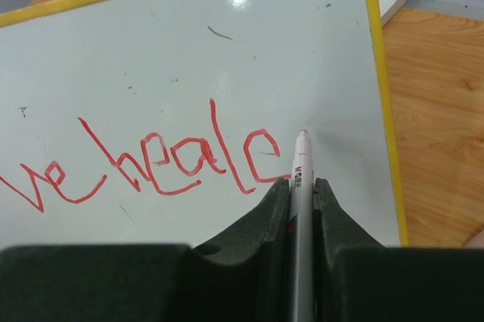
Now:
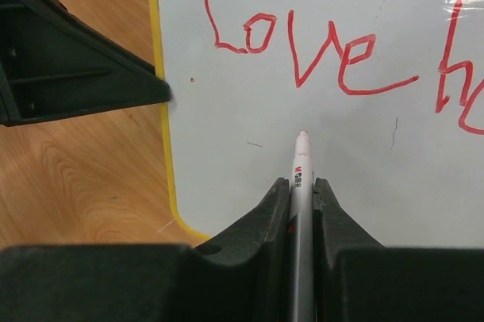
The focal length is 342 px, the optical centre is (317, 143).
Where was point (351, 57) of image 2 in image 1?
[55, 180]
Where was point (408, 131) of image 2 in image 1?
[135, 210]
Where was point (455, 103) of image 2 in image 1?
[144, 181]
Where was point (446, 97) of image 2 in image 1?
[134, 179]
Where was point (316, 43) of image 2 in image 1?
[26, 180]
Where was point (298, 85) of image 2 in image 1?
[41, 210]
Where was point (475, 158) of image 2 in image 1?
[191, 209]
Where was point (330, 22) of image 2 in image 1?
[21, 164]
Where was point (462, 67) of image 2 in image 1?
[125, 158]
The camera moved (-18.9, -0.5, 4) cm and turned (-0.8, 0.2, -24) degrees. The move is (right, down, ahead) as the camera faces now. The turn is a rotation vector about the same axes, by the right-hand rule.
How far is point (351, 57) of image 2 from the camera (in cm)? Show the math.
Match in image 1: (55, 180)
Lens distortion: small
With the camera's turn undone = (55, 180) rotated by (0.8, -0.2, 24) degrees = (62, 65)
Disparity in x = 62 - 351 = -289 px
Pixels from centre = 62 - 317 = -255 px
Depth = (focal length * move right - pixels from centre * move ahead) / disparity = (342 * (-18.9) - (-255) * 4) / (-289) = (-6463.8 - (-1020)) / (-289) = -5443.8 / (-289) = 18.8 cm
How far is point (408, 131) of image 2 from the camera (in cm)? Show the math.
Match in image 1: (135, 210)
Lens distortion: small
With the camera's turn undone = (135, 210) rotated by (0.8, -0.2, 24) degrees = (123, 125)
Disparity in x = 123 - 408 = -285 px
Pixels from centre = 123 - 317 = -194 px
Depth = (focal length * move right - pixels from centre * move ahead) / disparity = (342 * (-18.9) - (-194) * 4) / (-285) = (-6463.8 - (-776)) / (-285) = -5687.8 / (-285) = 20.0 cm
